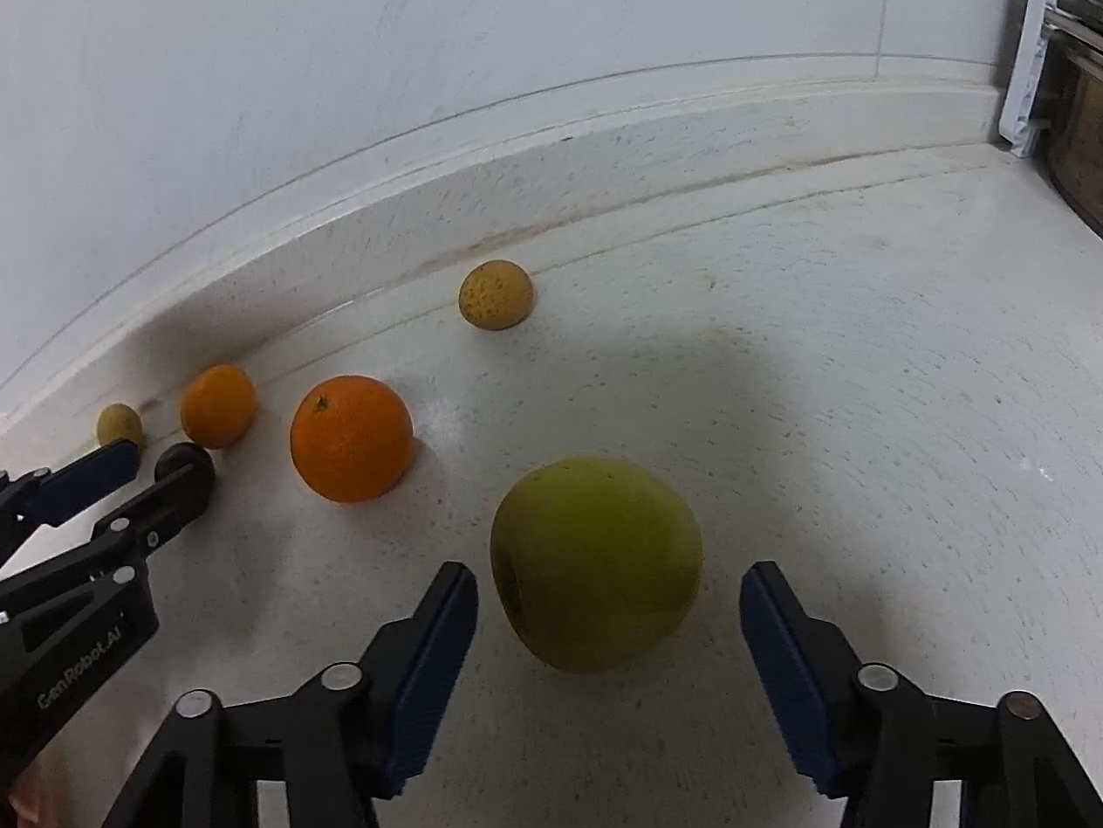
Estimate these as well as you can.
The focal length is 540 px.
### For grasp planning: is the width of the yellow-green fruit near [592, 544] less than 2 cm?
No

### Moving the yellow-green fruit near [592, 544] toward the small orange near [350, 430]: is that a move to the left or to the right in this view?
left

